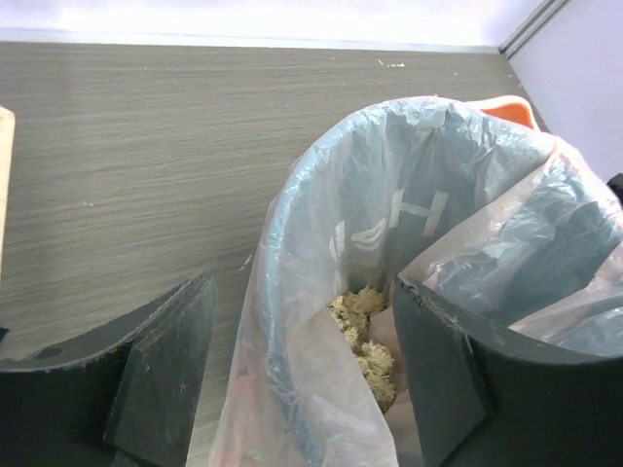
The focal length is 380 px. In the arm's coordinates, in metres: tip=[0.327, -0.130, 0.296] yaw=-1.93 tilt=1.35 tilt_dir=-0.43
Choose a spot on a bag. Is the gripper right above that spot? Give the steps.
Bag: pixel (394, 182)
Spot straight below the gripper: (218, 370)
Error right in the picture ≈ 0.080 m
Error up in the picture ≈ 0.095 m
Picture right, in the arm's axes = (cos(yaw), sin(yaw)) = (cos(-1.93), sin(-1.93)) = (-0.352, -0.936)
Picture up, in the arm's axes = (-sin(yaw), cos(yaw)) = (0.936, -0.352)
Move = error right × picture right + error up × picture up = 0.080 × (-0.352, -0.936) + 0.095 × (0.936, -0.352) = (0.061, -0.108) m
Goal = tip + move = (0.327, -0.130) + (0.061, -0.108) = (0.388, -0.238) m
Distance to move = √(0.061² + (-0.108)²) = 0.124 m
Lined up (within 0.02 m)? 0.124 ≥ 0.02, so no
